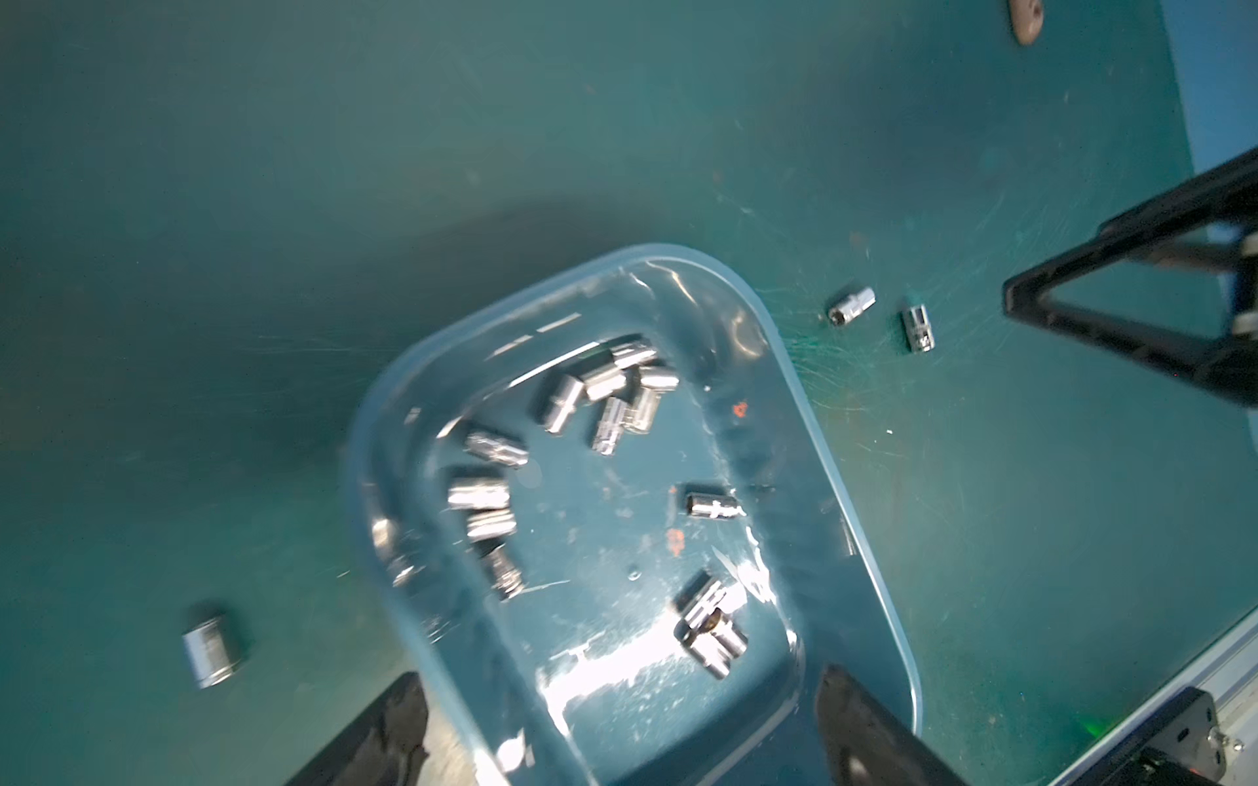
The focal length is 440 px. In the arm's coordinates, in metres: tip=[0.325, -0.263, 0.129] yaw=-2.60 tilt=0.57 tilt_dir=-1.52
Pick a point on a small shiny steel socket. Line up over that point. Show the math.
Small shiny steel socket: pixel (474, 492)
Going straight down, the gripper lands at: (553, 530)
Error right in the image ≈ -0.034 m
Error up in the image ≈ 0.018 m
Image right, in the arm's axes = (cos(yaw), sin(yaw)) = (cos(-2.60), sin(-2.60)) = (-0.857, -0.516)
Image up, in the arm's axes = (-sin(yaw), cos(yaw)) = (0.516, -0.857)
Move = error right × image right + error up × image up = -0.034 × (-0.857, -0.516) + 0.018 × (0.516, -0.857) = (0.038, 0.002) m
New position = tip + move = (0.325, -0.263) + (0.038, 0.002) = (0.363, -0.261) m
Length of the move = √(0.038² + 0.002²) = 0.038 m
Lined up to begin with (within 0.02 m)? 0.038 ≥ 0.02, so no
